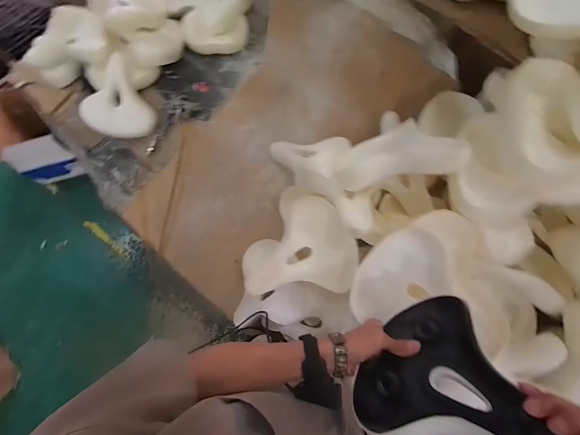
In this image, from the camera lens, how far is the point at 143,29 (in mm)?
931

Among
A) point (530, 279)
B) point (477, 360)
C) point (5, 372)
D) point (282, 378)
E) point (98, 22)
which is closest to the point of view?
point (477, 360)

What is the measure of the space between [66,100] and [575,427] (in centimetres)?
143.8

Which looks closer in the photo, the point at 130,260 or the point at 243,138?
the point at 243,138

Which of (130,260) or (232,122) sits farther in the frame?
(130,260)

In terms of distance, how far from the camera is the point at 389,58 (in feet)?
2.524

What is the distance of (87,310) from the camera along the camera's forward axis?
63.14 inches

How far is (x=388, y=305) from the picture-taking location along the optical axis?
1.760 ft

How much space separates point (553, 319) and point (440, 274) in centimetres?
39.8

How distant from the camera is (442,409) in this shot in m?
0.331

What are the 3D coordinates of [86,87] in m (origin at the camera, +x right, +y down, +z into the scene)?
(-0.736, -0.469, 0.998)

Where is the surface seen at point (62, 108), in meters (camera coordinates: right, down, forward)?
(-0.827, -0.397, 1.003)

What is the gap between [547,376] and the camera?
614 millimetres

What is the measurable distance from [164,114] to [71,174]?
1.298 m

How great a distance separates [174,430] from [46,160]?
214.6cm

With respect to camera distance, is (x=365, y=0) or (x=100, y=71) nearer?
(x=365, y=0)

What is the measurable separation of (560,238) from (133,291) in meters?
1.897

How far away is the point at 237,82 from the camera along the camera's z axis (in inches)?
38.55

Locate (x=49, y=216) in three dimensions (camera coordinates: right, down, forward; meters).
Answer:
(-1.529, -0.008, 1.751)

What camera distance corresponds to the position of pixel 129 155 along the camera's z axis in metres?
0.940

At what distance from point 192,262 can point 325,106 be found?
650mm

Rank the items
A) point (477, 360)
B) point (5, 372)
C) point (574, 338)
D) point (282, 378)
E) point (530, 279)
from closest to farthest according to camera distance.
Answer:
point (477, 360), point (282, 378), point (574, 338), point (530, 279), point (5, 372)

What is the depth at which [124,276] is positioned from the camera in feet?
5.428
